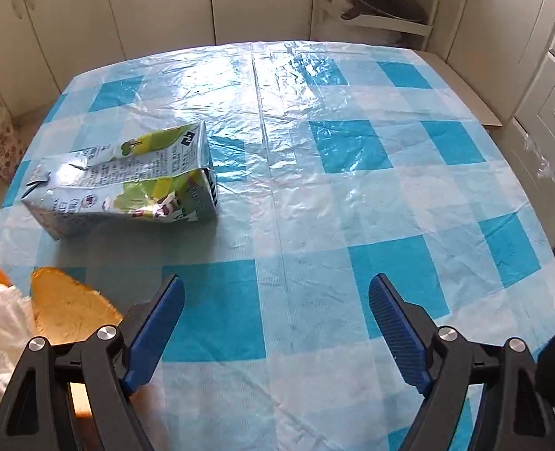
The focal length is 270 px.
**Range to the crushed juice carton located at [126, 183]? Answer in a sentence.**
From the look of it, the crushed juice carton located at [126, 183] is 136 millimeters from the camera.

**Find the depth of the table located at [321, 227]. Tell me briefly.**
The table located at [321, 227] sits 166 millimeters from the camera.

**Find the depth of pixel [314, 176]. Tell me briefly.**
The z-distance from the camera to pixel [314, 176] is 186 millimeters.

